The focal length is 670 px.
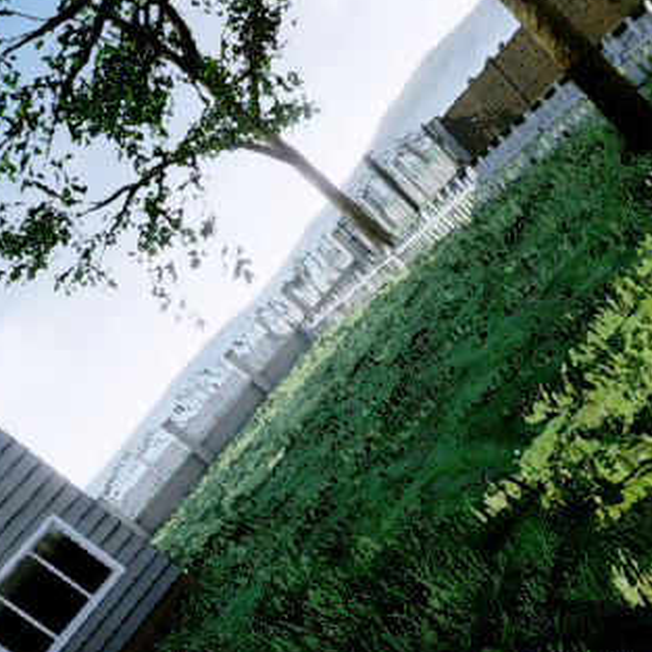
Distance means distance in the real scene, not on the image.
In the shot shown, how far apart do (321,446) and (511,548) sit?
6820mm

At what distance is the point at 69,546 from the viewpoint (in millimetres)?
9777

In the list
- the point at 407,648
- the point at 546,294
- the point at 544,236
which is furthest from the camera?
the point at 544,236

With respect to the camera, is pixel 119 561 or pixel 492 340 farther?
pixel 119 561

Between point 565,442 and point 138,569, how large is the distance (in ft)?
25.2

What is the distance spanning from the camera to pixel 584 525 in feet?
12.5

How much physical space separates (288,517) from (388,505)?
2.98 m

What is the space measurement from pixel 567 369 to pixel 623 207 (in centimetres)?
256

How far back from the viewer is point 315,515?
26.5ft

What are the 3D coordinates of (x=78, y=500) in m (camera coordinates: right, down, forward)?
(-3.81, 2.73, 10.00)

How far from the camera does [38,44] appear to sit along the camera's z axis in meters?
6.91

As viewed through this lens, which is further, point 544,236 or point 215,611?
point 544,236

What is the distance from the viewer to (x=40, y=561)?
31.3 ft

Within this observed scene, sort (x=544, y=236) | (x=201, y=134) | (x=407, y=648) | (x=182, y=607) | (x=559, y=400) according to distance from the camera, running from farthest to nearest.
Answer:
1. (x=201, y=134)
2. (x=182, y=607)
3. (x=544, y=236)
4. (x=559, y=400)
5. (x=407, y=648)

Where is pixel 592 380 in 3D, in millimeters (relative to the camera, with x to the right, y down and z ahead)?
(1952, 421, 4850)

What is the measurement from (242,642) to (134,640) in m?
3.74

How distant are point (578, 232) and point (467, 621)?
583 cm

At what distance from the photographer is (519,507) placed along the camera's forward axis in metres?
4.44

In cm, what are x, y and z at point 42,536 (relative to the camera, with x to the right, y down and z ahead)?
(-426, 319, 967)

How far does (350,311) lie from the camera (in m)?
21.6

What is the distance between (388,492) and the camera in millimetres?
6653

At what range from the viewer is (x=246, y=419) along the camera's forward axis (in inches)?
916

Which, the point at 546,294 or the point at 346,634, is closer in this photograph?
the point at 346,634
